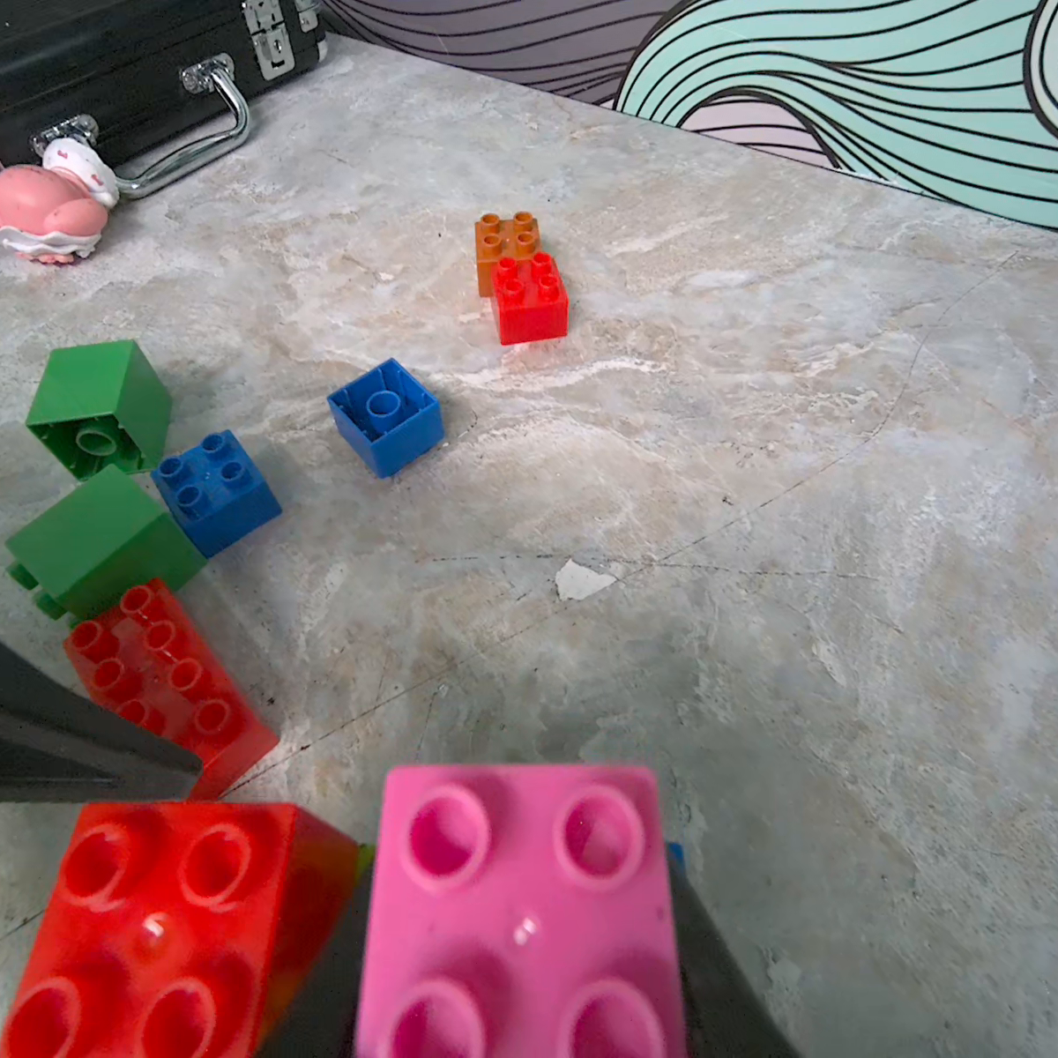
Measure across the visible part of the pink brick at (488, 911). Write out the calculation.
Physical size ≈ 3.3 cm
Edges: (369, 911), (673, 911)
Apparent size = 673 - 369 = 304 px
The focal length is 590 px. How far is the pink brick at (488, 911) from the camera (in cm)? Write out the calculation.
Distance from the camera = focal length * physical size / apparent size = 590 * 3.3 / 304 = 6.4 cm
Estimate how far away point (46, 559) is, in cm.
18.5
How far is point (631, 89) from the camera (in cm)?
43.5
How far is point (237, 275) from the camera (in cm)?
29.8
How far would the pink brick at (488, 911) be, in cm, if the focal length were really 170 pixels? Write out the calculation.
Distance from the camera = focal length * physical size / apparent size = 170 * 3.3 / 304 = 1.8 cm
